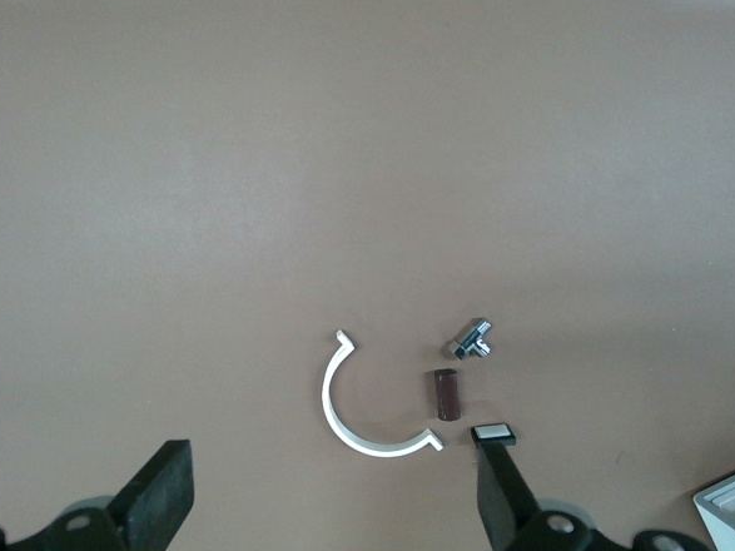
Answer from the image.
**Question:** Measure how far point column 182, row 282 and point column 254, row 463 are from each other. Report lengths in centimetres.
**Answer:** 25.8 centimetres.

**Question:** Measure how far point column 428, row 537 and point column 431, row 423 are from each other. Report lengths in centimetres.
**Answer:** 16.1 centimetres.

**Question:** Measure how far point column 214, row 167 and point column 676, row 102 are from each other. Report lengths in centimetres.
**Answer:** 58.7 centimetres.

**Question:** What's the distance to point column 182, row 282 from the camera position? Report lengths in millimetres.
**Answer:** 619 millimetres.

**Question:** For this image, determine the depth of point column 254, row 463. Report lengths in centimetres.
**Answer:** 63.8 centimetres.

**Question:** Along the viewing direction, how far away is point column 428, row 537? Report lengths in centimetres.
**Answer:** 64.9 centimetres.

